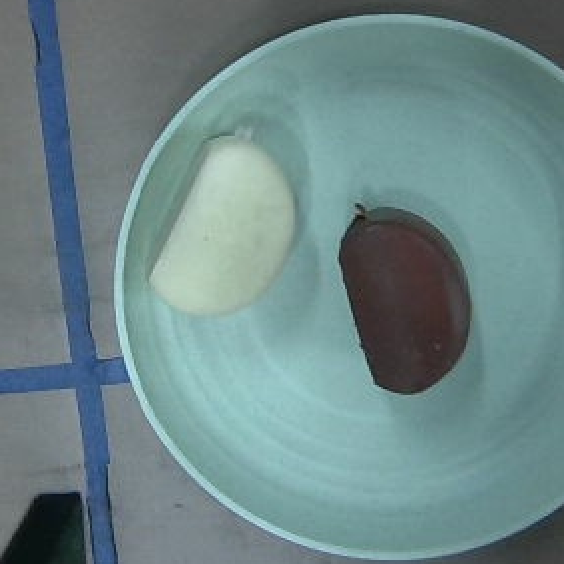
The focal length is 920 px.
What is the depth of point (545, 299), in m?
0.352
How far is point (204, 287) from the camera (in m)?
0.316
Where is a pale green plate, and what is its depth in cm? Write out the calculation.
Position in the image: (435, 118)
Endpoints: (392, 14), (392, 557)
Apparent size = 557 - 14 = 543 px
True size: about 20.2 cm
Distance = focal length * true size / apparent size = 920 * 20.2 / 543 = 34.2 cm
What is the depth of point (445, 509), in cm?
35.6
